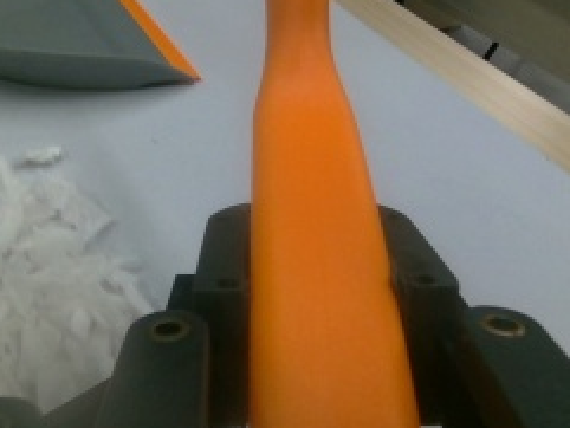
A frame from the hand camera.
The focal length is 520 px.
* **distance from the surface at [370, 353] to the surface at [13, 65] (centimeters):** 26
* **measured distance the surface at [417, 341] to the surface at [55, 374] (centimeters):** 14
* **the surface at [55, 374] to the surface at [417, 341] depth separation (centimeters):** 9
* **lens-to-surface at [370, 353] distance (centimeters):** 7
* **the surface at [235, 386] compared to the surface at [202, 15], nearer:** surface at [235, 386]
